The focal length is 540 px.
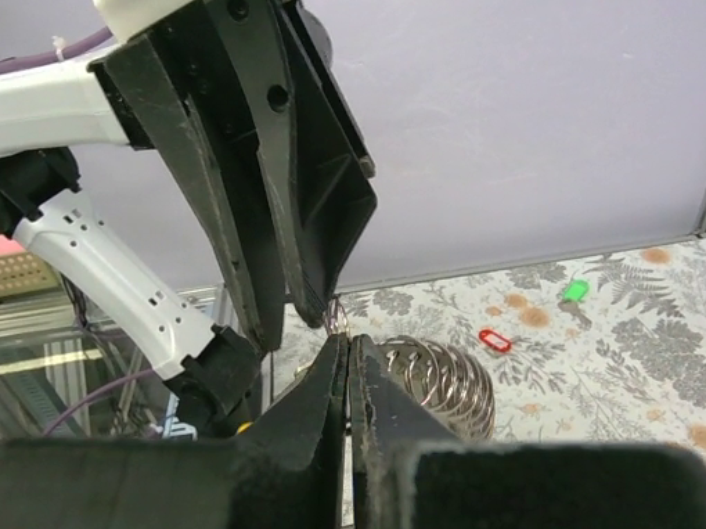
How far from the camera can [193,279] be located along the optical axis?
0.866 metres

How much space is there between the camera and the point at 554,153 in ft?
2.616

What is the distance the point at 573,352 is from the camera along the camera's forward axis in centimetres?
67.5

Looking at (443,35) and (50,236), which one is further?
(443,35)

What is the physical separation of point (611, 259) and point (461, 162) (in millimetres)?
272

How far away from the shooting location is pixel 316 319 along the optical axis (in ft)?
0.588

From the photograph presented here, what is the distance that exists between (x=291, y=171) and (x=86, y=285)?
1.255 feet

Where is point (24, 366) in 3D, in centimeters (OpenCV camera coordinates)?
(-47.3, 14.6, 77.0)

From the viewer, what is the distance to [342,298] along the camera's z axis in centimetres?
81.2

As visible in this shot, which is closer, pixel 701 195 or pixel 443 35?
pixel 443 35

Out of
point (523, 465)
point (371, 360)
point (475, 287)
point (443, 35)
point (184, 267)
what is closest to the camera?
point (523, 465)

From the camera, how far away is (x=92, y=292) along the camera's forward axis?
49.6 centimetres

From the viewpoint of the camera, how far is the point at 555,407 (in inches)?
24.09

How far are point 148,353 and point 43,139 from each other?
0.218 m

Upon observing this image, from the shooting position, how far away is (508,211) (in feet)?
2.780

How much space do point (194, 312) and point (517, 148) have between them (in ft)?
1.693

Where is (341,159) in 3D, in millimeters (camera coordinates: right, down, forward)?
(-5, -42, 221)

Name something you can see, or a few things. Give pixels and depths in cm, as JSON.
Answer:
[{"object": "red key", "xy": [496, 341], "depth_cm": 70.2}, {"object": "green key", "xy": [576, 291], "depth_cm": 76.2}]
